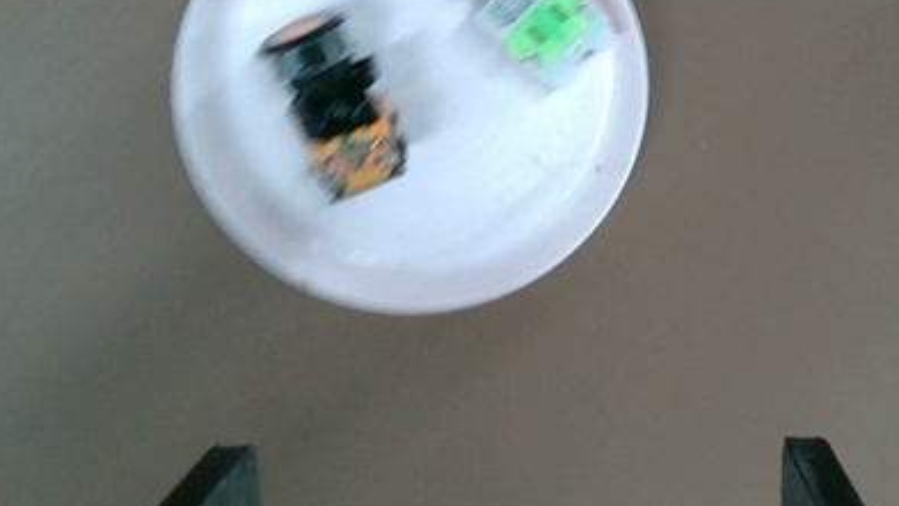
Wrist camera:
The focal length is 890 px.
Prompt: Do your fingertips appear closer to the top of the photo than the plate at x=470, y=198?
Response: no

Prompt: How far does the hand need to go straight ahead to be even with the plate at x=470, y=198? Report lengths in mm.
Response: 223

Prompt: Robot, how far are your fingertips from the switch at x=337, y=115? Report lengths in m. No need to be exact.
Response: 0.20

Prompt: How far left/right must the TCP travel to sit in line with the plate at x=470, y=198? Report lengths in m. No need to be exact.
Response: 0.04 left

